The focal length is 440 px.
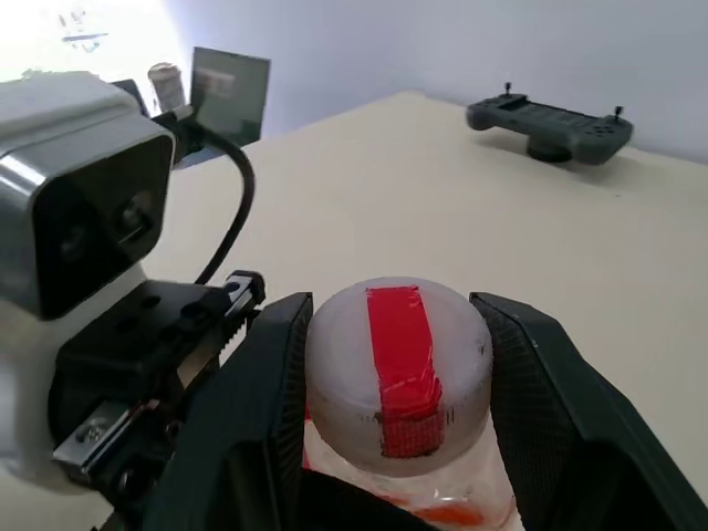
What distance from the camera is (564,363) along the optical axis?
0.228 ft

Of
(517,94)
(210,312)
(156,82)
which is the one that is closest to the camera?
(210,312)

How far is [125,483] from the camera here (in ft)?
0.314

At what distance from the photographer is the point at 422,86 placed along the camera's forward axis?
2.716 ft

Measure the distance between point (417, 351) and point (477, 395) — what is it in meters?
0.013

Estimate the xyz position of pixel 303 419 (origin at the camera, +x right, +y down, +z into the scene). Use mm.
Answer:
(-8, 27, 78)

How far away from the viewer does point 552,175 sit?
536mm

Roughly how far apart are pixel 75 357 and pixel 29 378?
1.2cm

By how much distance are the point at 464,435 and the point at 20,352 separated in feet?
0.348

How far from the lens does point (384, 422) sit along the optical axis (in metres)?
0.074

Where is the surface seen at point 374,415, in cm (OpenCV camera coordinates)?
(0.4, 2.5, 7.4)

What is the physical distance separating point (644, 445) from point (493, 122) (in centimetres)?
58.4

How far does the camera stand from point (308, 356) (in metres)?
0.086

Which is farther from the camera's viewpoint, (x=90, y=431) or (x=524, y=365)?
(x=90, y=431)

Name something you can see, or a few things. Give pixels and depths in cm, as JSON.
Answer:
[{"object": "red-and-white taped cap", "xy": [398, 366], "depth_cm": 7.9}]

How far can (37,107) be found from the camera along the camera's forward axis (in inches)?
3.45

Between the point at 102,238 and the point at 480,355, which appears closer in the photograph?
the point at 480,355

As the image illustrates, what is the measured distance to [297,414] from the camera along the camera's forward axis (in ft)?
0.237
